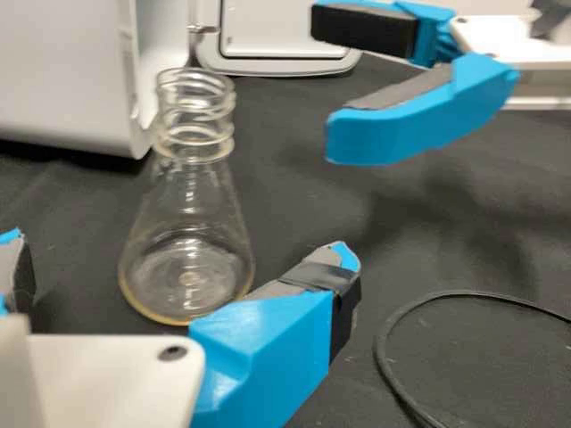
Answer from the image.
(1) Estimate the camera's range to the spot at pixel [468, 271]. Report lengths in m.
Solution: 0.318
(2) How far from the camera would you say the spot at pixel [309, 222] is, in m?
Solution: 0.332
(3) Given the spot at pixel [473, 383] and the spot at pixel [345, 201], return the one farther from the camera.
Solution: spot at pixel [345, 201]
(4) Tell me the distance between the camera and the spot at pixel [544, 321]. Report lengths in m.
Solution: 0.290
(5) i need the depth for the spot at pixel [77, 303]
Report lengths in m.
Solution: 0.236
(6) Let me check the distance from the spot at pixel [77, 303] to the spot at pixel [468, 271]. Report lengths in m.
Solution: 0.281
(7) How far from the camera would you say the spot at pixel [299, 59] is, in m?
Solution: 0.588
